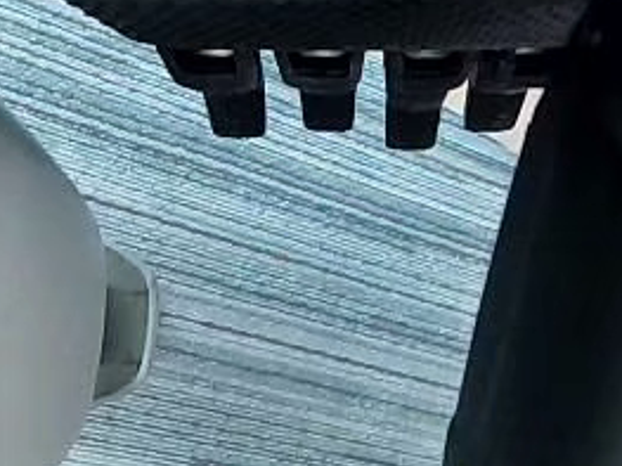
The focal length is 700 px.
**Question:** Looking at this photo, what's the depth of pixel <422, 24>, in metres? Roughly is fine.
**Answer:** 0.07 metres

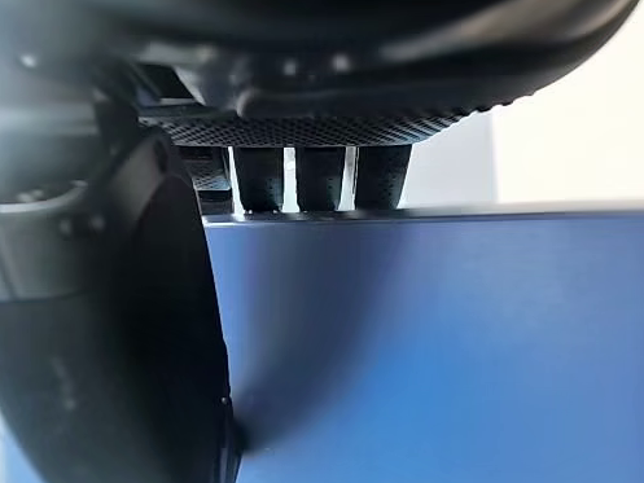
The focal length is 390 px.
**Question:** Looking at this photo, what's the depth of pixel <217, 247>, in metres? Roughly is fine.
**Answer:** 0.11 metres

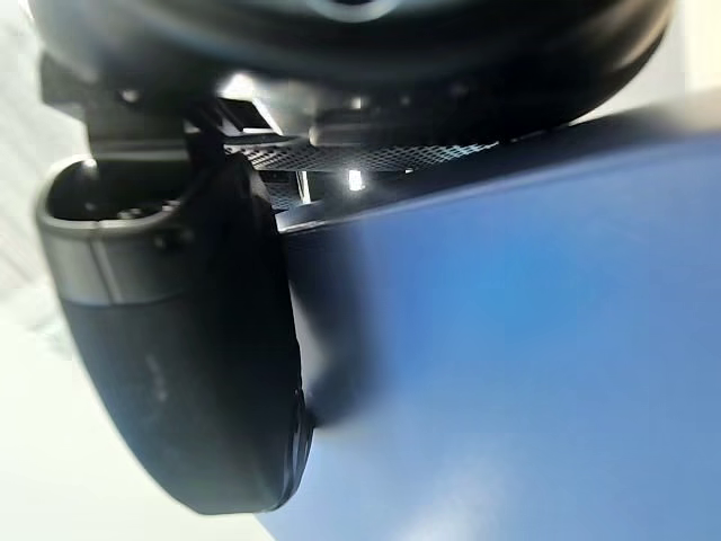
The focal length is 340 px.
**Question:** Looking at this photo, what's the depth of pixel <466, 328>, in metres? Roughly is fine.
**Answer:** 0.07 metres

